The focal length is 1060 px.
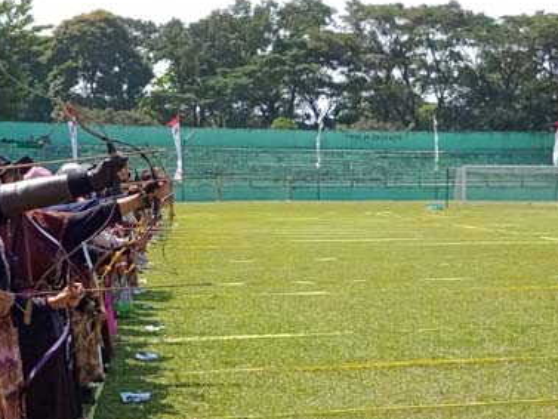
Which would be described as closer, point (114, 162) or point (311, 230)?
point (114, 162)

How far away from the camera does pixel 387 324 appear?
11149mm

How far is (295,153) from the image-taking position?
196 feet

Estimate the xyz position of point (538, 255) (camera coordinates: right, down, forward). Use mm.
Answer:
(4690, 840, 19798)

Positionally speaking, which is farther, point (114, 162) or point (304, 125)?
point (304, 125)

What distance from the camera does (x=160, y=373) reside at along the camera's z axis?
860 cm

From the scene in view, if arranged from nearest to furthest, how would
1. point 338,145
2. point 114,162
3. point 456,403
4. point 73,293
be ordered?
point 114,162 → point 73,293 → point 456,403 → point 338,145

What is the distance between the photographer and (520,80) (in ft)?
224

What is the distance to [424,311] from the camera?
1217 centimetres

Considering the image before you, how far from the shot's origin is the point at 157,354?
952 cm

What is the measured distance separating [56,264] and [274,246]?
17.4 m

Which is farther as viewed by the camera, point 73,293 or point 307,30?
point 307,30

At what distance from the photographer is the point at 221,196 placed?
55.4 meters

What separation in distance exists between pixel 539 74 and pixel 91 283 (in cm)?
6466

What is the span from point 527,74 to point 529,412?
6332 cm

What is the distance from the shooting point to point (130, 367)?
346 inches

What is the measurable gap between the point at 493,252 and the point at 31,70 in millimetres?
30776

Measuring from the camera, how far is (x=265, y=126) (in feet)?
226

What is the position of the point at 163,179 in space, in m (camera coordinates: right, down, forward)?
(-0.52, -0.13, 4.73)

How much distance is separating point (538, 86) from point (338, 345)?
5928 cm

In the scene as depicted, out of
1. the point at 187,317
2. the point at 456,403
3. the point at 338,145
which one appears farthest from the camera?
the point at 338,145

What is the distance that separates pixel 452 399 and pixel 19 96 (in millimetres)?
42173

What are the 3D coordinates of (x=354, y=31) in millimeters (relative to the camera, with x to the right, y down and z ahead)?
(4842, -11494, 69744)
